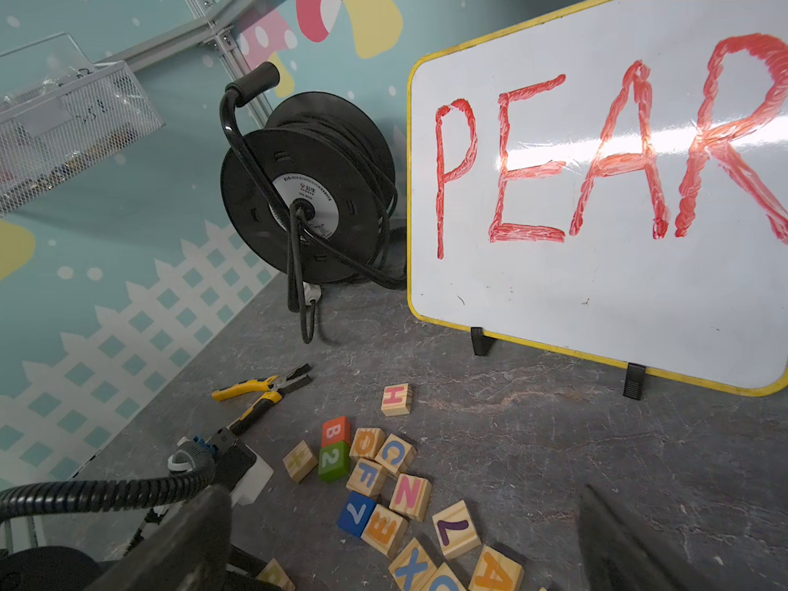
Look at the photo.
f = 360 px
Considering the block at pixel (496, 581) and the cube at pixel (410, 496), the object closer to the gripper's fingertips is the block.
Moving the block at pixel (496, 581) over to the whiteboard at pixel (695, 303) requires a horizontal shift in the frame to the right.
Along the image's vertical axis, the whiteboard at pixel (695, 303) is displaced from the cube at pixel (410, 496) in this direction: up.
